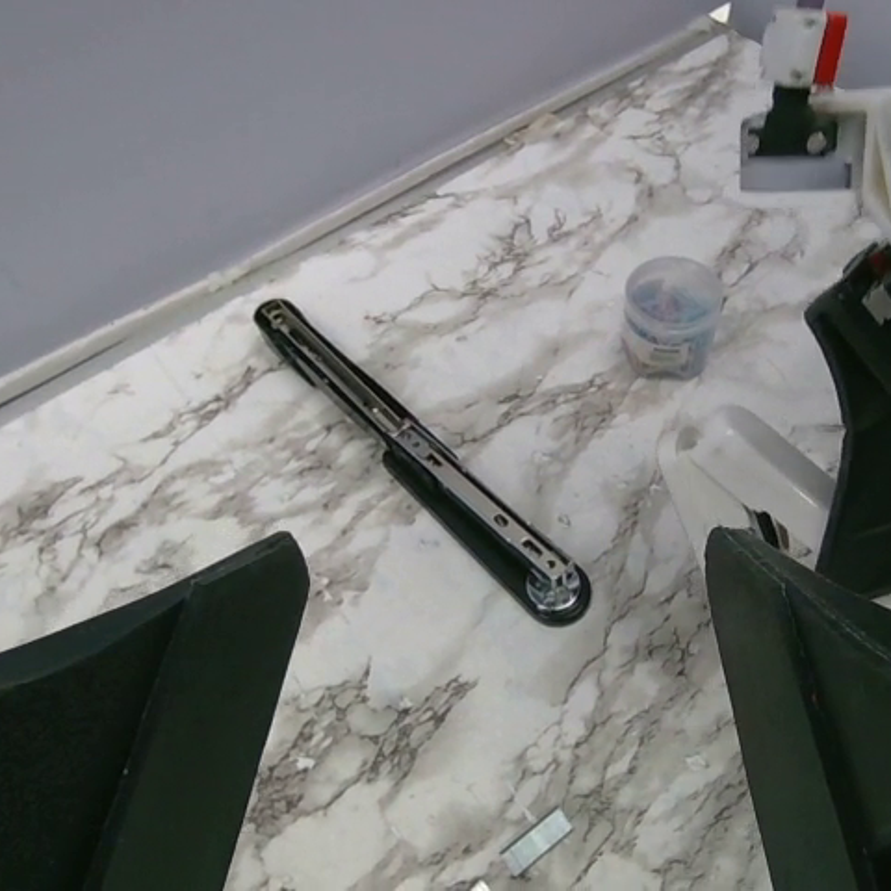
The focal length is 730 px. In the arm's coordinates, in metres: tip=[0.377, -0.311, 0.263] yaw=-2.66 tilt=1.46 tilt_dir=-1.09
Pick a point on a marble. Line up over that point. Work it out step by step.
Marble: at (444, 719)
Spot straight below the gripper: (533, 772)
Gap right in the image ≈ -0.045 m
Gap up in the image ≈ 0.026 m
Image right, in the arm's axes = (cos(yaw), sin(yaw)) = (cos(-2.66), sin(-2.66)) = (-0.886, -0.463)
Image up, in the arm's axes = (-sin(yaw), cos(yaw)) = (0.463, -0.886)
Move = gap right * image right + gap up * image up = -0.045 * (-0.886, -0.463) + 0.026 * (0.463, -0.886) = (0.052, -0.002) m
Target = tip + move = (0.377, -0.311) + (0.052, -0.002) = (0.429, -0.313) m
Length of the move = sqrt(0.052^2 + (-0.002)^2) = 0.052 m
Already lined up (within 0.02 m)? 0.052 >= 0.02, so no
